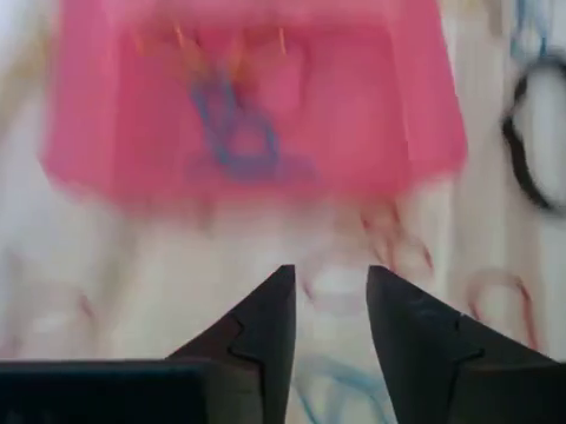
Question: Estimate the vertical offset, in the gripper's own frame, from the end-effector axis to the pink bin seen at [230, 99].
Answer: For the arm to point straight at the pink bin seen at [230, 99], its up/down shift in gripper coordinates is 1.5 in up.

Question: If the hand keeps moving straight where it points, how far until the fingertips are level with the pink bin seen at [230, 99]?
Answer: Around 8.8 in to go.

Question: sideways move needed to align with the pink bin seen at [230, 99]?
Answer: For the pink bin seen at [230, 99]: 2.6 in to the left.

